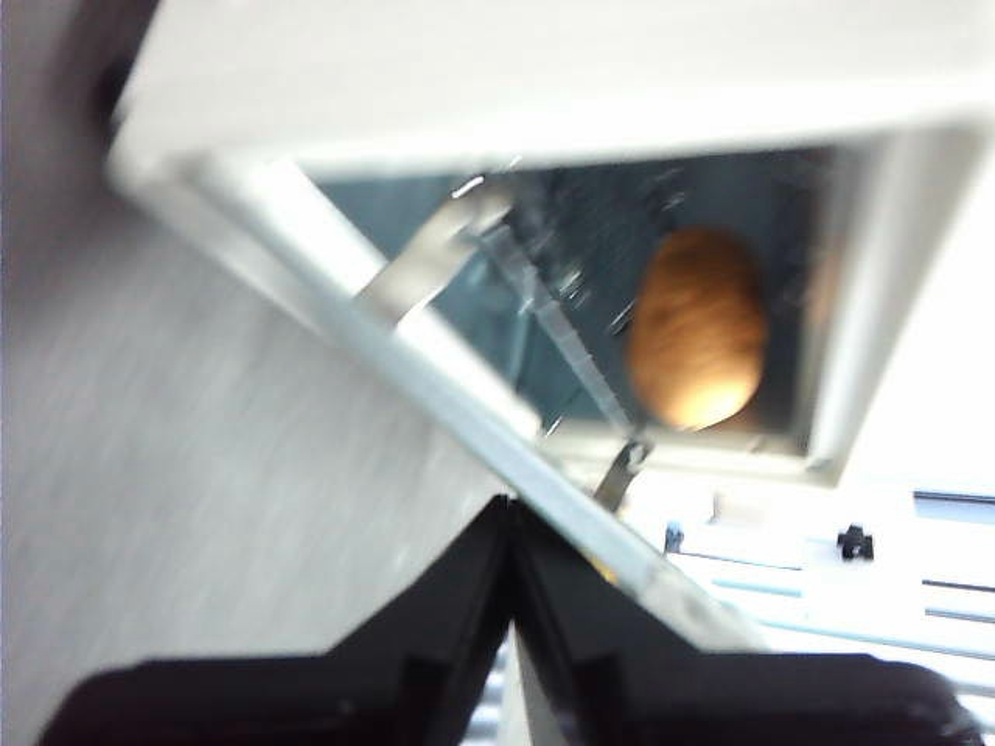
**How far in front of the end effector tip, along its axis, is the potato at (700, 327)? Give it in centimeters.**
Along the tool axis, the potato at (700, 327) sits beyond the tool tip by 17.4 cm.

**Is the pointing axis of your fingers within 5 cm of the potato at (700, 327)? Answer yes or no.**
No.

